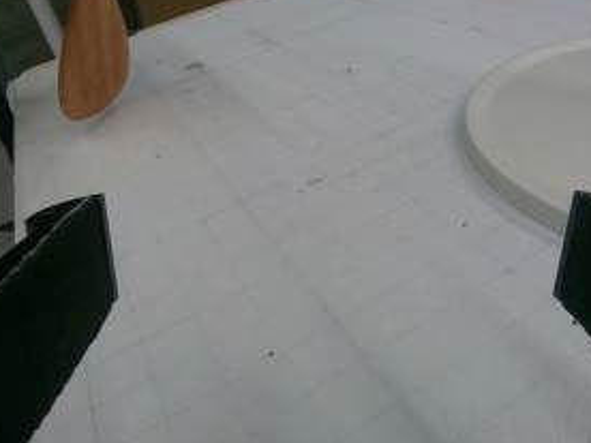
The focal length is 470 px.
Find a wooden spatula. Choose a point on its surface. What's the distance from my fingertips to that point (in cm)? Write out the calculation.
Where the fingertips would meet: pixel (320, 219), depth ≈ 11.2 cm
Wooden spatula: pixel (93, 65), depth ≈ 34.2 cm
Forward = object depth - fingertip depth = 34.2 - 11.2 = 23.0 cm
Right of the fingertips ≈ -14.9 cm
Down from the fingertips ≈ -10.0 cm
Straight-line distance = √(forward² + right² + down²) = √(23.0² + (-14.9)² + (-10.0)²) = 29.2 cm
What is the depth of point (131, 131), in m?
0.35
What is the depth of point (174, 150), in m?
0.32
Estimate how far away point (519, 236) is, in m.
0.20
